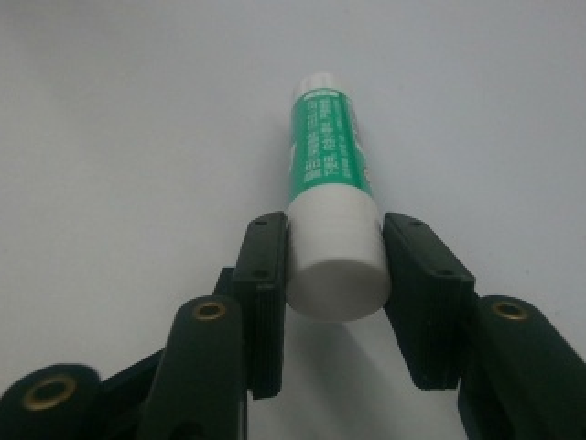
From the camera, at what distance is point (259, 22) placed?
0.21m

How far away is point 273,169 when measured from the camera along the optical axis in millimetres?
156

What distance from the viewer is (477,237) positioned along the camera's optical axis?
0.14 m

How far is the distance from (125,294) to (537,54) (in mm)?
225

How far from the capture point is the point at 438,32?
0.21 m

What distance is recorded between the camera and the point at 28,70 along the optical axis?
0.18 metres

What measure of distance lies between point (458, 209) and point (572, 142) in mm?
69

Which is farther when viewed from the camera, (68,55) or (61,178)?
(68,55)

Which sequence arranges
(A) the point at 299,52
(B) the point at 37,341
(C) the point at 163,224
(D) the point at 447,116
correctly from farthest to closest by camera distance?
(A) the point at 299,52 → (D) the point at 447,116 → (C) the point at 163,224 → (B) the point at 37,341

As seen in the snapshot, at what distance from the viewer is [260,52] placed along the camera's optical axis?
0.20 metres

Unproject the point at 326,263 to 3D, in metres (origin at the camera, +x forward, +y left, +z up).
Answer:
(0.078, -0.007, -0.008)

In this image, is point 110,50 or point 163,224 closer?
point 163,224

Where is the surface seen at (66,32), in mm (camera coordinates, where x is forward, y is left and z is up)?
(198, 114, 94)

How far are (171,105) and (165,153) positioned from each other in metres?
0.03

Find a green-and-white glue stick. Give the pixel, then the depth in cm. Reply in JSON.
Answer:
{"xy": [334, 193], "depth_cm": 8.9}

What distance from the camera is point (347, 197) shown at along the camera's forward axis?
0.291ft

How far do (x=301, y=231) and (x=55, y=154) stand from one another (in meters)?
0.12

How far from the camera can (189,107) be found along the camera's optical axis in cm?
17.3
